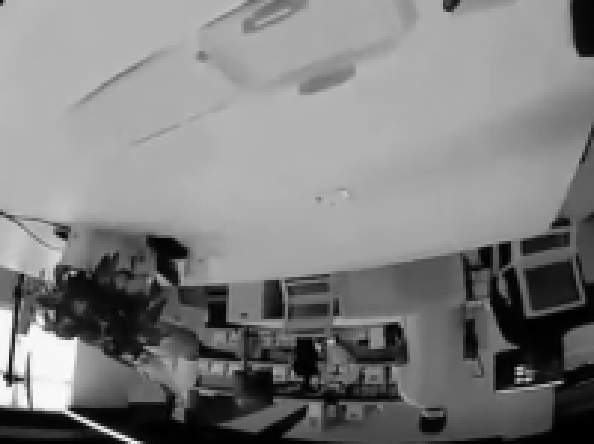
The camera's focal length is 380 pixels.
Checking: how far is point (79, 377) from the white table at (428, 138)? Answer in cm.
678.7
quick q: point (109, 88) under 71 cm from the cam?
yes
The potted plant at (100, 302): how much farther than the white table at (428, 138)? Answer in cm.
31.0
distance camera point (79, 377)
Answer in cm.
533.3
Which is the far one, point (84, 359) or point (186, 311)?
point (84, 359)
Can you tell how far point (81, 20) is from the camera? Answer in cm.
27.2
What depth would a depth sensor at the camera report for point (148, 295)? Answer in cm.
91.5
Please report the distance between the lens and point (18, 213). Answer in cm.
74.8
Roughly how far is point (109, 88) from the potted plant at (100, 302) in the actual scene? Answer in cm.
61.4
